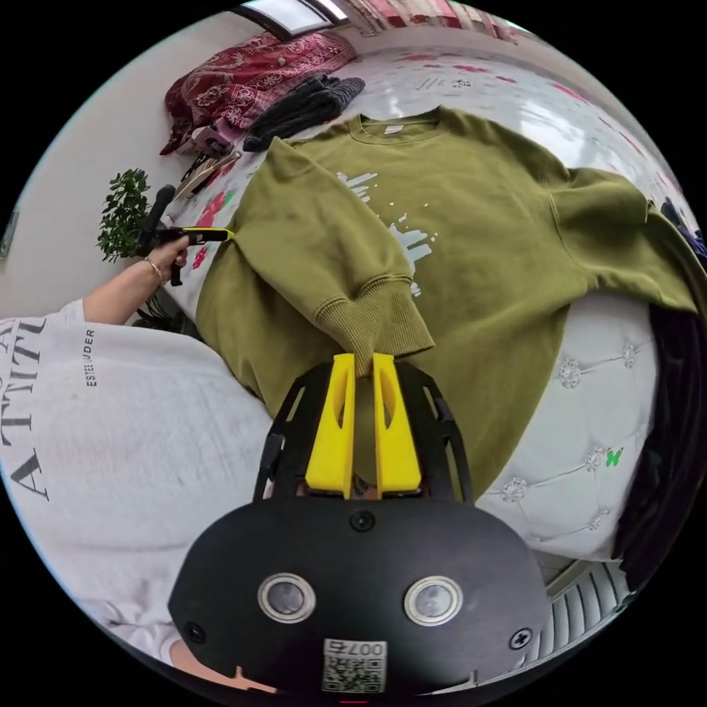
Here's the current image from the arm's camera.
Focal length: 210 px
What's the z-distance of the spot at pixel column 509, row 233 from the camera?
195 millimetres

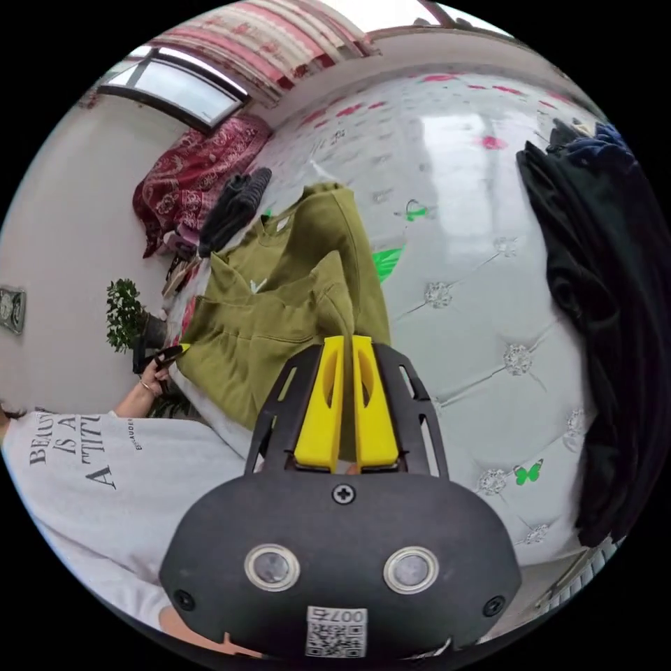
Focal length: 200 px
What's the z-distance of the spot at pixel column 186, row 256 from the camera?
1149 millimetres

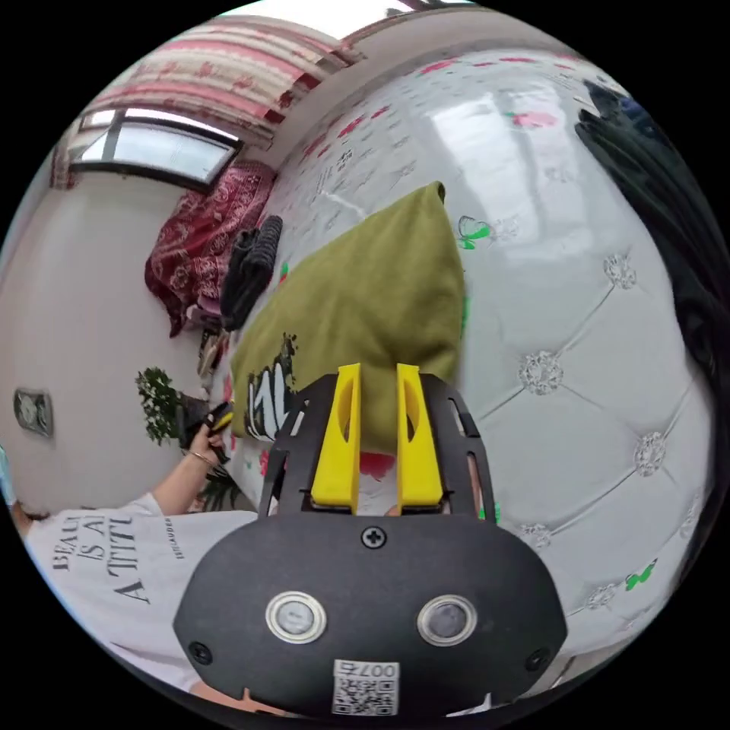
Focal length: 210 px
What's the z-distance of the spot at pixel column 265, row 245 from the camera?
670 millimetres

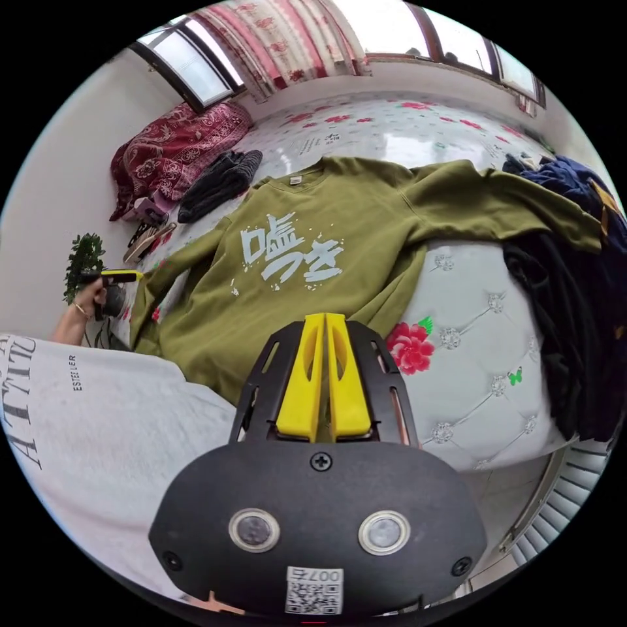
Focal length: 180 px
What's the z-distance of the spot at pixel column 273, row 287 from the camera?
400 millimetres

